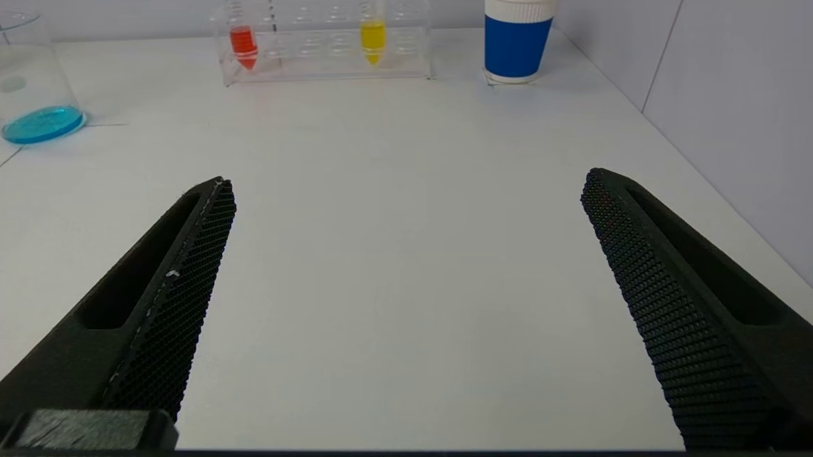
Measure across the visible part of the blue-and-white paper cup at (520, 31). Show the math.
True size ≈ 6.3 cm
Opposite edges: (485, 31), (548, 31)
Size in pixels = 548 - 485 = 63 px
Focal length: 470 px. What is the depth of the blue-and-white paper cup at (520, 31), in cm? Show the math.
Distance from the camera = focal length * true size / size in pixels = 470 * 6.3 / 63 = 47.0 cm
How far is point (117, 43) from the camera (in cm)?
66.2
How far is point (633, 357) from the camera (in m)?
0.239
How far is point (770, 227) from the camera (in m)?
0.299
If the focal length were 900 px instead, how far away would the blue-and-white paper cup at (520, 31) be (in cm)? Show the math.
Distance from the camera = focal length * true size / size in pixels = 900 * 6.3 / 63 = 90.0 cm
